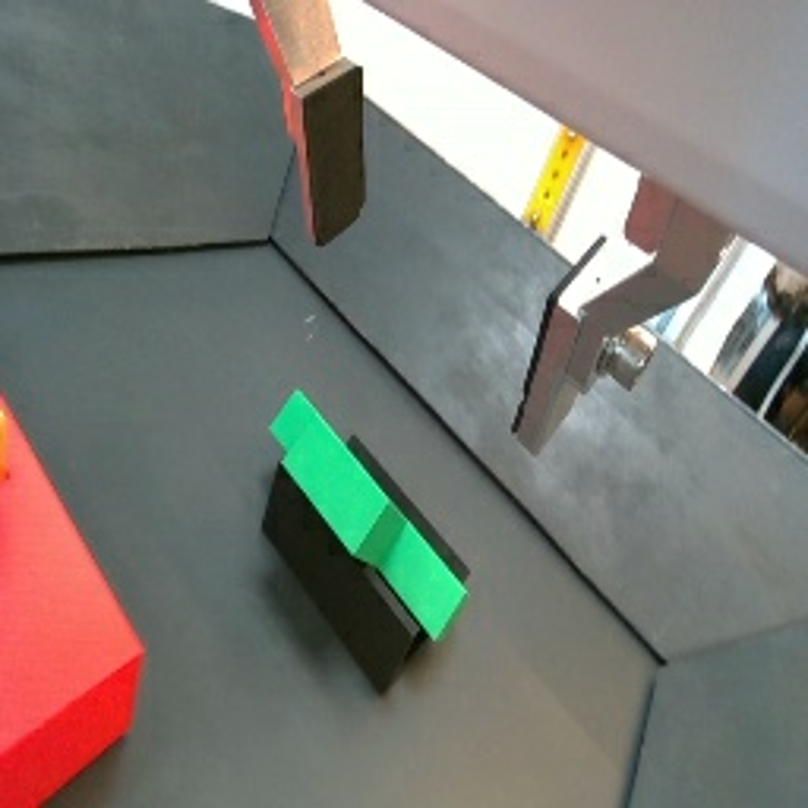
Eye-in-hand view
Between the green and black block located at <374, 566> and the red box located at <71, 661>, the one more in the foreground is the red box.
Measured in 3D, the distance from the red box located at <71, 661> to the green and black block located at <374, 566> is 16.5 centimeters.
